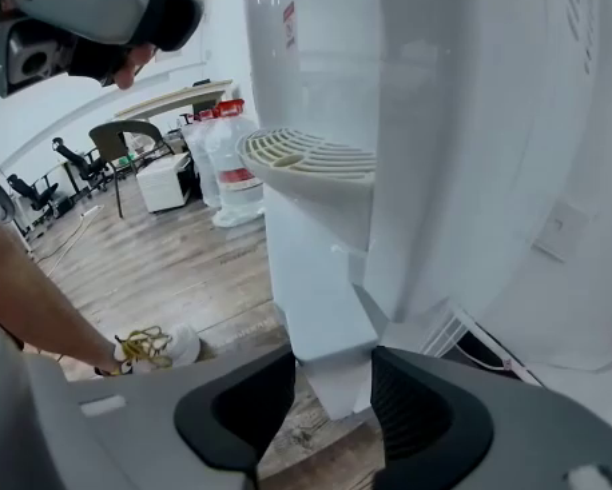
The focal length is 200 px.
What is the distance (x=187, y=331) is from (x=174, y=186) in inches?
38.74

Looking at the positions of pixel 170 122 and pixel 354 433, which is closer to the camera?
pixel 354 433

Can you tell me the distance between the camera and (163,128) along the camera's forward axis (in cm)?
289.1

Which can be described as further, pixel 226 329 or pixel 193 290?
pixel 193 290

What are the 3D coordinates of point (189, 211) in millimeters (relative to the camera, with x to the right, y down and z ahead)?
(-702, -200, 1141)

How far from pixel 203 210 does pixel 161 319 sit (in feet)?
2.384

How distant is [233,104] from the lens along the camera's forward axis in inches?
27.89

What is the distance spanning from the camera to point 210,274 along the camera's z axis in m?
0.695

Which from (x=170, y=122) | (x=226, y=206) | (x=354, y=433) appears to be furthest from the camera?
(x=170, y=122)

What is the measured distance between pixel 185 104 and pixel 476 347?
2.621 metres

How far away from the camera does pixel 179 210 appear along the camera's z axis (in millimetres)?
1184

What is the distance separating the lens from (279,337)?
0.481m

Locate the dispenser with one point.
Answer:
(440,116)

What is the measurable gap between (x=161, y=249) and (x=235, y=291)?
0.551 meters

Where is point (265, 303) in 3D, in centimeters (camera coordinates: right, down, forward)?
(-11.9, 16.9, 57.1)

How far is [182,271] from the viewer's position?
28.56 inches

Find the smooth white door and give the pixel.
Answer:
(322, 295)

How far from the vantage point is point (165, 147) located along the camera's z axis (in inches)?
54.04

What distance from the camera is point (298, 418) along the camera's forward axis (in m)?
0.329
